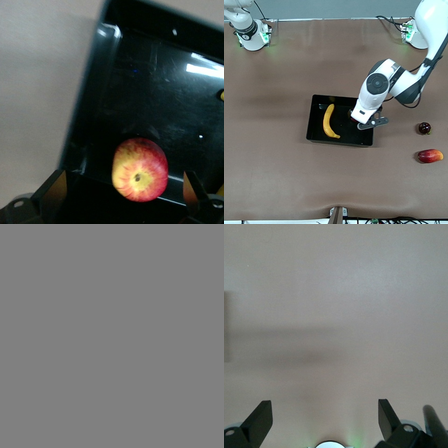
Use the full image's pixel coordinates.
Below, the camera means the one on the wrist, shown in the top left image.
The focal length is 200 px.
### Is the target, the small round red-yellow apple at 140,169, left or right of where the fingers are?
Right

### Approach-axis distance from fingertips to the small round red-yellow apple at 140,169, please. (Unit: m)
0.057 metres

